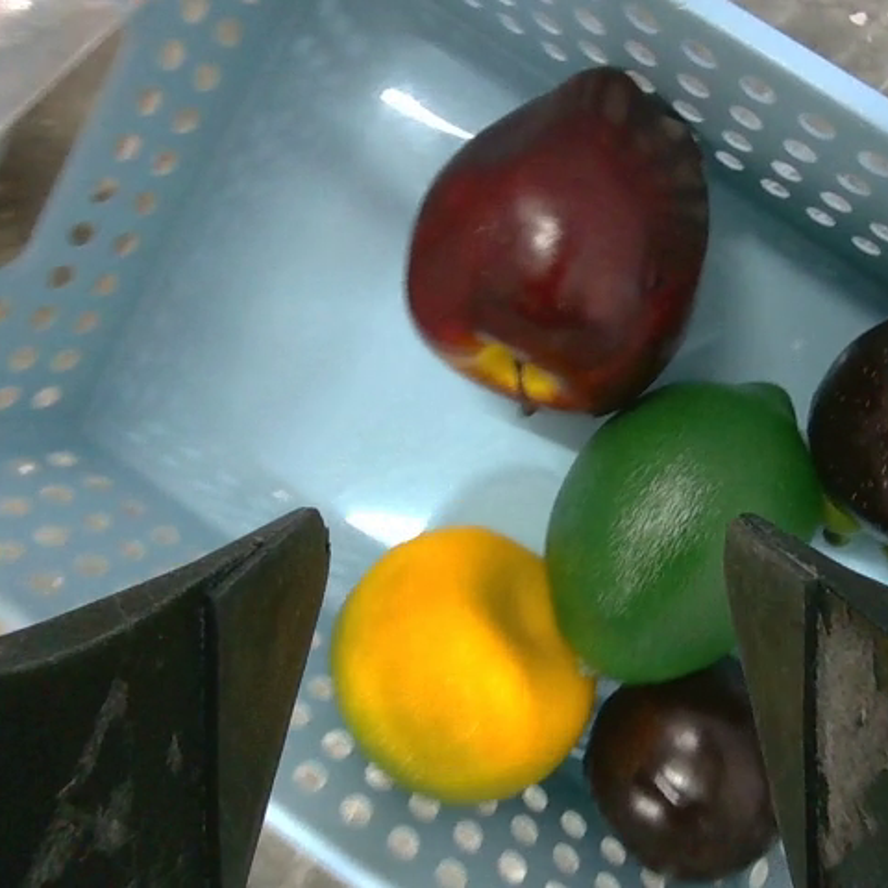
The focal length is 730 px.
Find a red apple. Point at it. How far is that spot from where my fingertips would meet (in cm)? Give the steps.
Where the fingertips would meet: at (537, 521), depth ≈ 14.9 cm
Red apple: at (561, 232), depth ≈ 16.4 cm
Forward = object depth − fingertip depth = 16.4 − 14.9 = 1.5 cm
Right of the fingertips ≈ 0.5 cm
Down from the fingertips ≈ -6.3 cm
Total distance = √(forward² + right² + down²) = √(1.5² + 0.5² + (-6.3)²) = 6.5 cm
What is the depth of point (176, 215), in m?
0.24
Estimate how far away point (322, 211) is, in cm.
24.2
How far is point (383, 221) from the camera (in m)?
0.24
